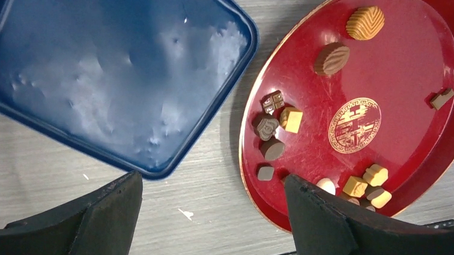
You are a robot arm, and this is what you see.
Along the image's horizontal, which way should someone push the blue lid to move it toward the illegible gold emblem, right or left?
right

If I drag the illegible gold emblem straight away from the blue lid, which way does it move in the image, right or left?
right

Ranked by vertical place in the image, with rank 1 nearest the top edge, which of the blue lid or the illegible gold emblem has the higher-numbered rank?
the illegible gold emblem

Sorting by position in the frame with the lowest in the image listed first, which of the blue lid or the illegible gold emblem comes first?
the illegible gold emblem

